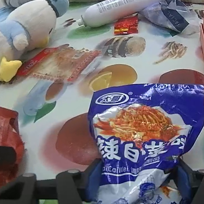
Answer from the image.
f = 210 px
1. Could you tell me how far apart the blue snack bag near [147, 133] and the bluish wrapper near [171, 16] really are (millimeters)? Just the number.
356
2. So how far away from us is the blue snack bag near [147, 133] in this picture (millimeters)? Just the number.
149
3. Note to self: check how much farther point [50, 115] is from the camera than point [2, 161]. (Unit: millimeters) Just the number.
119
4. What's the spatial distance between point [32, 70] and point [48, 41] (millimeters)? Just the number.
109
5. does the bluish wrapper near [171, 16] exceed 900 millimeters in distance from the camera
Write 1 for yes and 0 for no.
0
